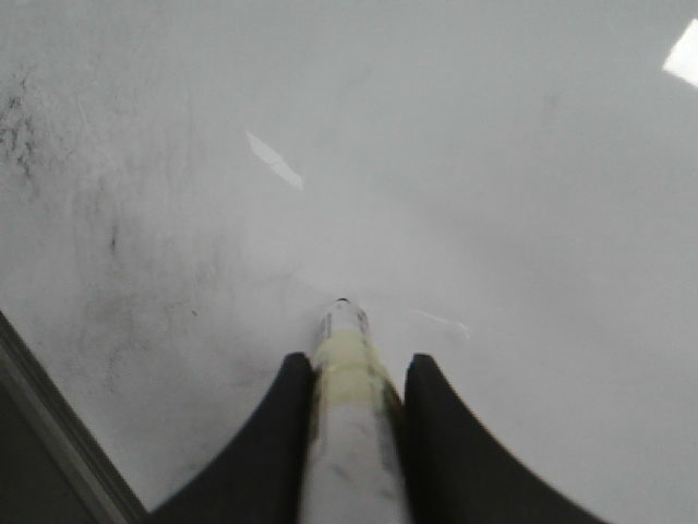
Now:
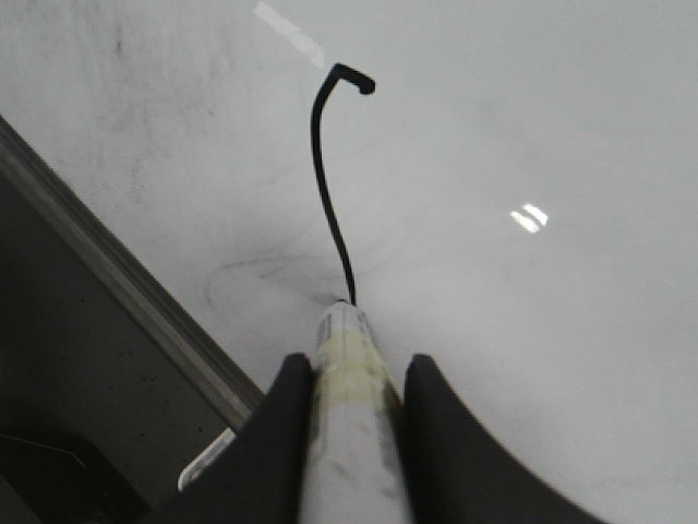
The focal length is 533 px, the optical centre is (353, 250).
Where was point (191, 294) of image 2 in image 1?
[153, 491]
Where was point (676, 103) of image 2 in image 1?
[618, 355]
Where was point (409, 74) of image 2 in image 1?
[380, 299]
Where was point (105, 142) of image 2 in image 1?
[86, 329]
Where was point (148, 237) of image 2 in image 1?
[116, 427]
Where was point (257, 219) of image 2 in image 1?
[229, 420]
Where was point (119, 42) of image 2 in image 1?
[114, 239]
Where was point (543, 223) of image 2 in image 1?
hidden
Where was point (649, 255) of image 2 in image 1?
[603, 497]
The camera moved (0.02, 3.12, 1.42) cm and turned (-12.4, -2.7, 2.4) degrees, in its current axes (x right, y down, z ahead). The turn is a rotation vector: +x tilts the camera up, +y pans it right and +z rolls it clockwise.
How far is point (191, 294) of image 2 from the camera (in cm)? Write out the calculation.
Match in image 1: (153, 491)
Lens distortion: small
With the camera's turn undone = (153, 491) rotated by (12.4, 2.7, -2.4) degrees = (201, 367)
Parallax in y = 367 - 294 = 73 px
Pixels from centre = 367 - 250 = 117 px
Depth = (focal length * move down - pixels from centre * move ahead) / parallax = (533 * 3.12 - 117 * 1.42) / 73 = (1662.96 - 166.14) / 73 = 1496.82 / 73 = 20.5 cm
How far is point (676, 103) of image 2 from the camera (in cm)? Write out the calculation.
Match in image 1: (618, 355)
Lens distortion: small
With the camera's turn undone = (618, 355) rotated by (12.4, 2.7, -2.4) degrees = (647, 228)
Parallax in y = 228 - 103 = 125 px
Pixels from centre = 228 - 250 = -22 px
Depth = (focal length * move down - pixels from centre * move ahead) / parallax = (533 * 3.12 - (-22) * 1.42) / 125 = (1662.96 - (-31.24)) / 125 = 1694.2 / 125 = 13.6 cm
